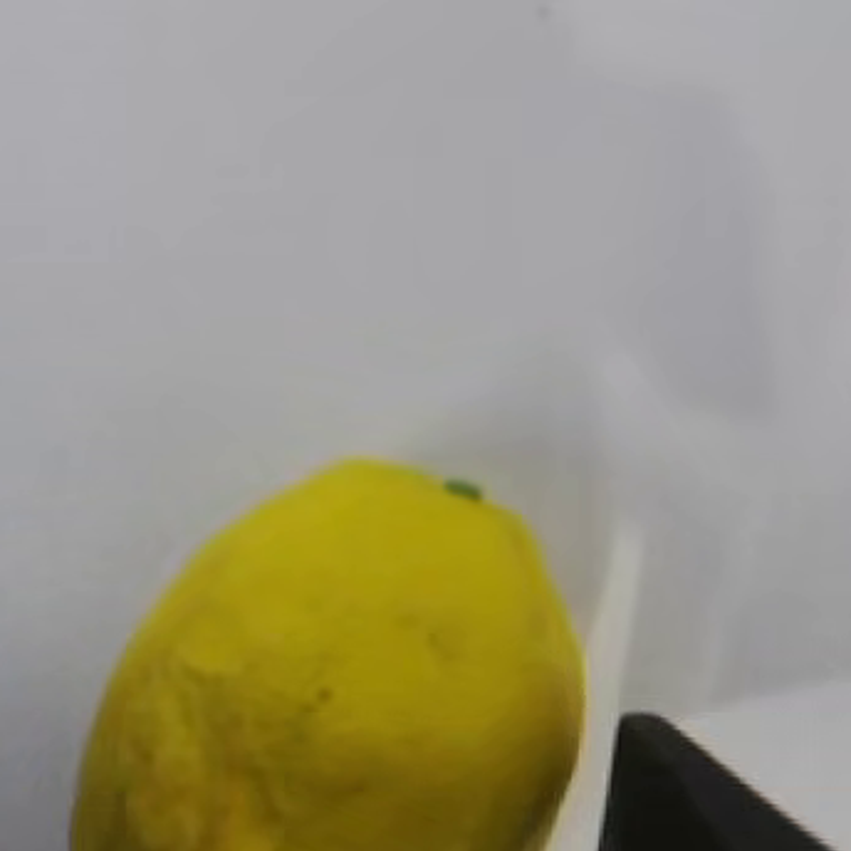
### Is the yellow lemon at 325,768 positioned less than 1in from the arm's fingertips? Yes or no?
Yes

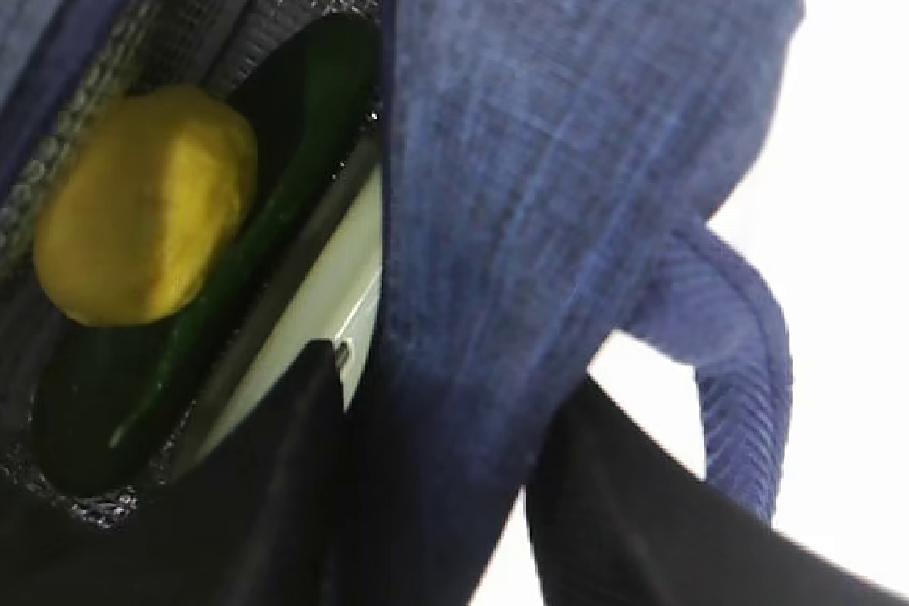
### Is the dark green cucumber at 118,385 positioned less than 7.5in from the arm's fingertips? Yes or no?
Yes

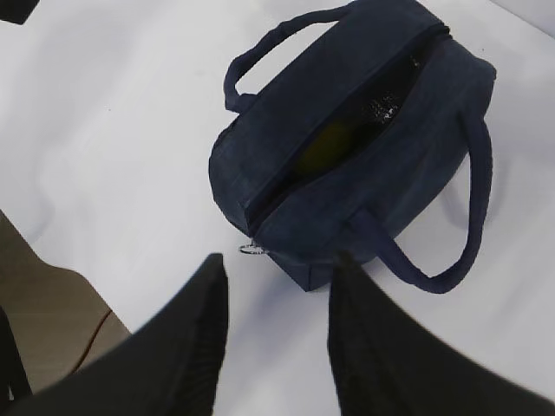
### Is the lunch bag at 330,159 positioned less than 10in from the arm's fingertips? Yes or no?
Yes

